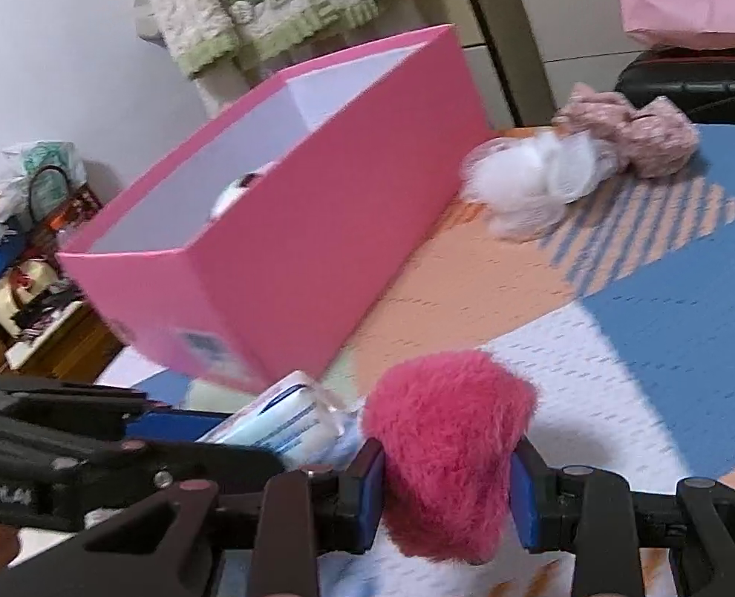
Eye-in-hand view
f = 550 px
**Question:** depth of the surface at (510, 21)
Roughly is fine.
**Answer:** Roughly 120 centimetres from the viewpoint.

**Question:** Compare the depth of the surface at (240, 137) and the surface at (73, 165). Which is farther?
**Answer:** The more distant is the surface at (73, 165).

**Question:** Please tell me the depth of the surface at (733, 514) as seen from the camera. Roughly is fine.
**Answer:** It's roughly 7 centimetres from the lens.

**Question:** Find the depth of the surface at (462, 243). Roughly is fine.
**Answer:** 35 centimetres, roughly.

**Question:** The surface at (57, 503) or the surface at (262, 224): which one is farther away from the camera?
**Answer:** The farther one is the surface at (262, 224).

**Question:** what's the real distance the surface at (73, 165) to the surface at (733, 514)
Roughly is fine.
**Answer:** That's roughly 154 centimetres.

